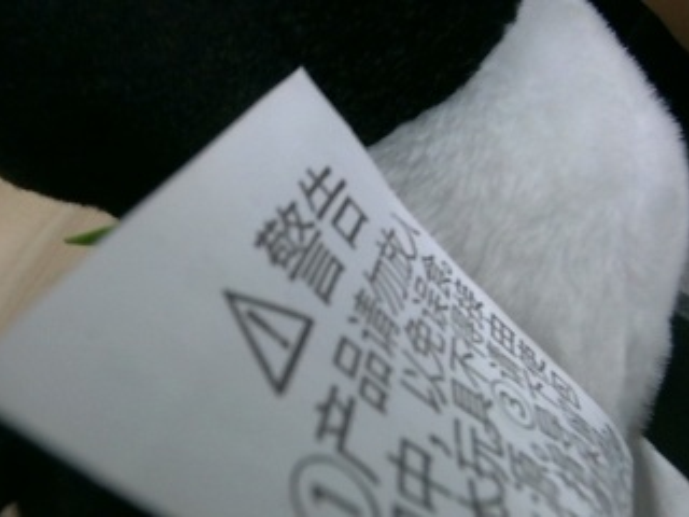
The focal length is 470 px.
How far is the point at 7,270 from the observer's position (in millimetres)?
171

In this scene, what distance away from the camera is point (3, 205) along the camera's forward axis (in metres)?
0.188

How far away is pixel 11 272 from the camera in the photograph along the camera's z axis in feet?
0.563

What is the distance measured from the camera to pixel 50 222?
0.191 metres
